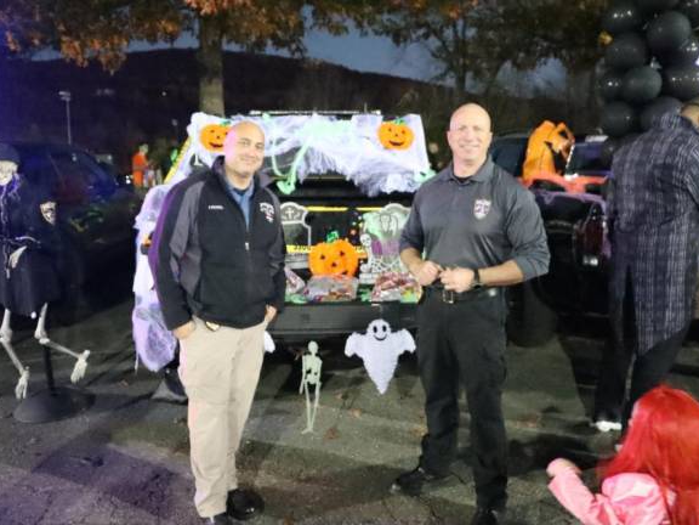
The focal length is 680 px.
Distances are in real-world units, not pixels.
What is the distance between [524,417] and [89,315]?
4.64 m

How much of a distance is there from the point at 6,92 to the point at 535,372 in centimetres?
3295

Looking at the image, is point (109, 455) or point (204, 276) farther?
point (109, 455)

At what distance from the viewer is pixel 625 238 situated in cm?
359

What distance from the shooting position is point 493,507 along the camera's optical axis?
309cm

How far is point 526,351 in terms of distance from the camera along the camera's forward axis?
5.83 meters

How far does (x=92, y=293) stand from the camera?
25.5ft

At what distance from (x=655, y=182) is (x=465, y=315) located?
4.03 ft

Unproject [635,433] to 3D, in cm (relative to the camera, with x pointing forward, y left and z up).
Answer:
(199, -84, -50)

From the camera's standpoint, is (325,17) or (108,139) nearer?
(325,17)

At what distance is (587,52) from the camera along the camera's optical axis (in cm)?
1829

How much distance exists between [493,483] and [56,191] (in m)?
5.41

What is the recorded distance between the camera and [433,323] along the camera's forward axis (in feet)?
10.2

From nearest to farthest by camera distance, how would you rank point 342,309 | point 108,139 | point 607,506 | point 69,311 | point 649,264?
point 607,506 < point 649,264 < point 342,309 < point 69,311 < point 108,139

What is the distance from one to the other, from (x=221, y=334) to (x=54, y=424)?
1.97 metres

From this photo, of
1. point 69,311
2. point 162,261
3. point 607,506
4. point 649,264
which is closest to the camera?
point 607,506

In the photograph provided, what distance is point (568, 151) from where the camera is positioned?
7.52m

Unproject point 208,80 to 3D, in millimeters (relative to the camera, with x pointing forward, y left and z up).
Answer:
(12202, 2547, 3268)

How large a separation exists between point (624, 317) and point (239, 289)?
2.10 metres

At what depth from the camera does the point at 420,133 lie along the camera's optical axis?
5.28m

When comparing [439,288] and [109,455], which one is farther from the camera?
[109,455]

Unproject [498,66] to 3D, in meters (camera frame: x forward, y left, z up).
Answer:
(20.53, -4.50, 5.93)

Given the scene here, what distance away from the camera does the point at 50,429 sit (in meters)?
4.22
